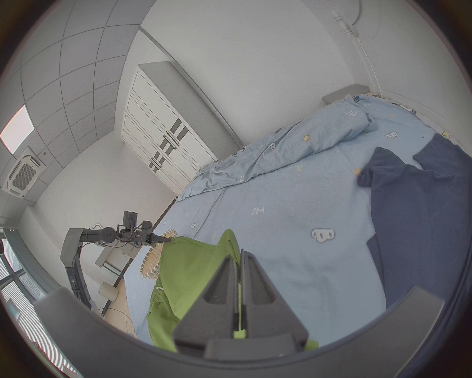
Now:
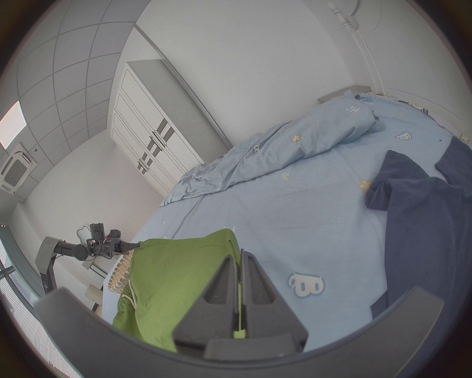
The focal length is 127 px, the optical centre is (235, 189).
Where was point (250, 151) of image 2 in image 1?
[268, 148]
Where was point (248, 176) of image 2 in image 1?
[268, 169]
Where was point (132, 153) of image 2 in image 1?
[143, 152]
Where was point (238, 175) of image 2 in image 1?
[258, 168]
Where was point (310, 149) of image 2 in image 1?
[318, 146]
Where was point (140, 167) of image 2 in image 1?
[152, 165]
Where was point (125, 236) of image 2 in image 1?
hidden
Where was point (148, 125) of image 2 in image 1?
[162, 125]
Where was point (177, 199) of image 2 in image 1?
[197, 193]
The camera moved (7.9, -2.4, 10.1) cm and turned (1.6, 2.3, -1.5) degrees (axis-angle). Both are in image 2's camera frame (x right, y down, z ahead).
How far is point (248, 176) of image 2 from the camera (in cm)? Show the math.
In image 1: (268, 169)
Lens distortion: small
With the camera's turn undone = (268, 169) rotated by (-1.6, -2.3, 1.5) degrees = (263, 174)
Parallax in x = 263 - 248 = 15 px
Pixels from centre = 263 - 235 = 28 px
Depth = (focal length * move right - pixels from centre * move ahead) / parallax = (127 * 7.9 - 28 * 10.1) / 15 = (1003.3 - 282.8) / 15 = 720.5 / 15 = 48.0 cm
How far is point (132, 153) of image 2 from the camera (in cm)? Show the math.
In image 1: (143, 152)
Lens distortion: too large to triangulate
Depth by eye ~ 174.2 cm
